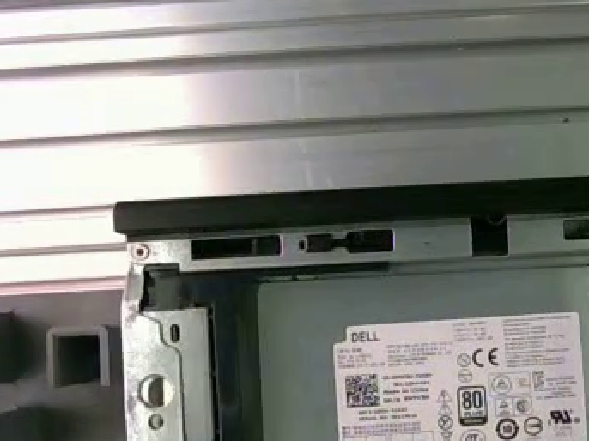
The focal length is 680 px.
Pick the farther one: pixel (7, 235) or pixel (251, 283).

Pixel (7, 235)

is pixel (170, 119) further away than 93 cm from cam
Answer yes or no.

No

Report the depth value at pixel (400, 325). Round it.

About 21 cm

